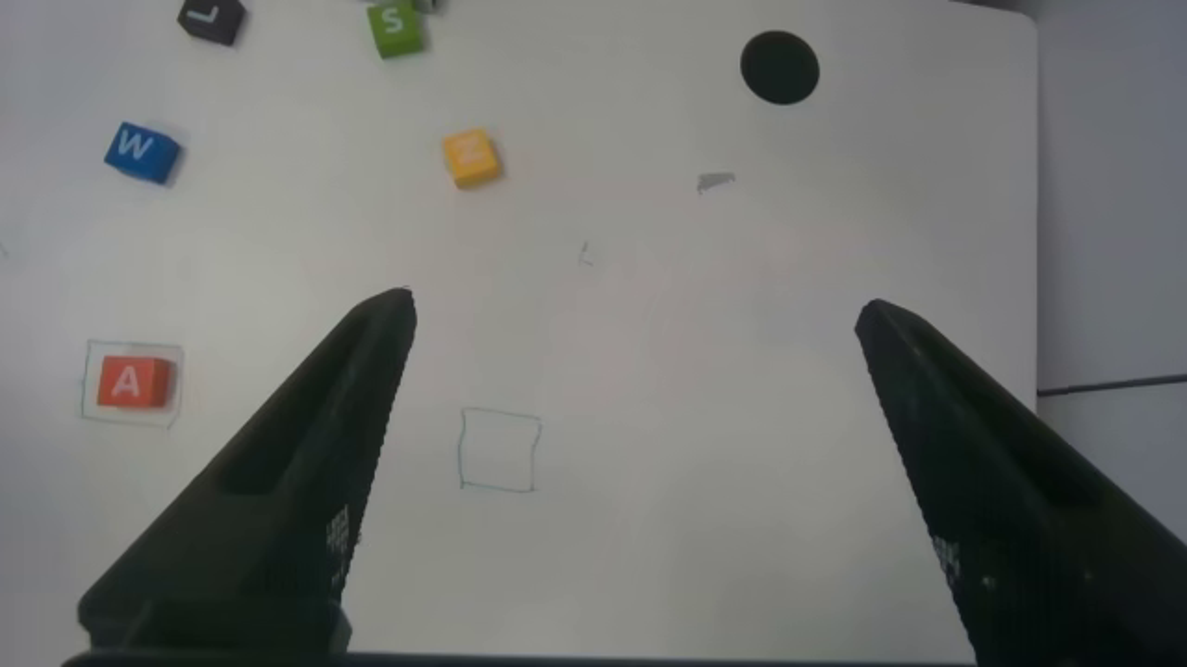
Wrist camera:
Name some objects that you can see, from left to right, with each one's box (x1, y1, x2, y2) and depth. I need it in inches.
- red letter block: [96, 356, 171, 408]; 13.9 in
- blue letter block: [104, 122, 180, 183]; 14.7 in
- yellow letter block: [443, 128, 501, 189]; 15.3 in

